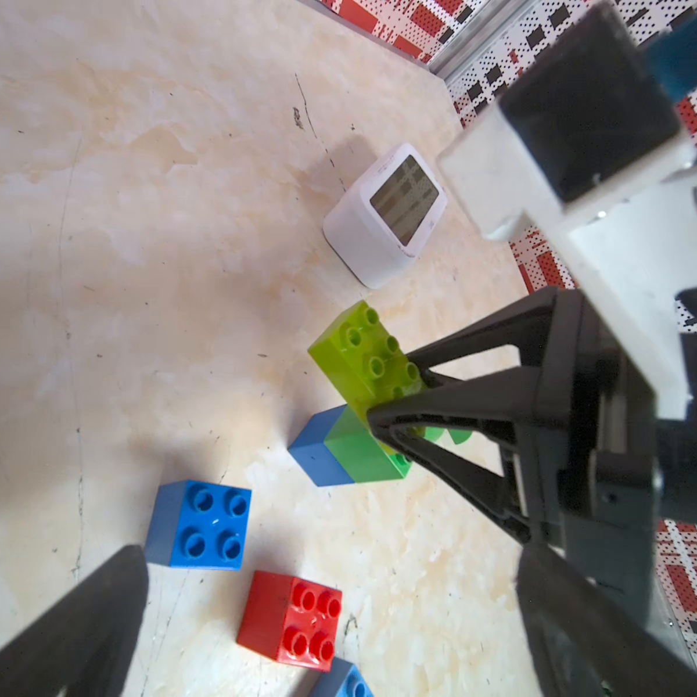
the green brick at (x=358, y=451) sideways distance from gripper: 1.5 cm right.
distance from fingertips to the blue brick at (x=200, y=516): 9.2 cm.
gripper advance to level with the green brick at (x=358, y=451): 9.8 cm.
